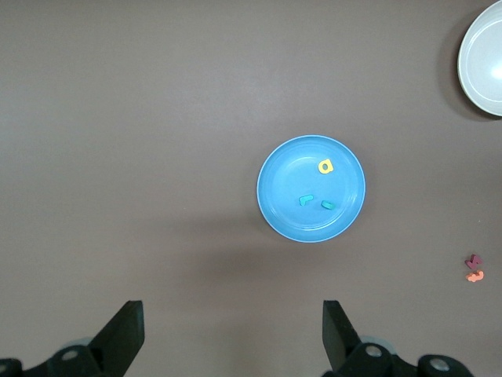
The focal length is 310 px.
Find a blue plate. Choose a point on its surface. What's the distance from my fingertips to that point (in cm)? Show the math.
Where the fingertips would meet: at (234, 306), depth ≈ 16.4 cm
Blue plate: at (292, 177), depth ≈ 56.4 cm
Ahead = object depth - fingertip depth = 56.4 - 16.4 = 40.0 cm
Right of the fingertips ≈ 8.2 cm
Down from the fingertips ≈ -9.0 cm
Straight-line distance = sqrt(ahead^2 + right^2 + down^2) = sqrt(40.0^2 + 8.2^2 + (-9.0)^2) = 41.8 cm
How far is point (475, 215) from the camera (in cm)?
58.5
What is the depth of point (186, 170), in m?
0.572
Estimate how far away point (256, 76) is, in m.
0.546
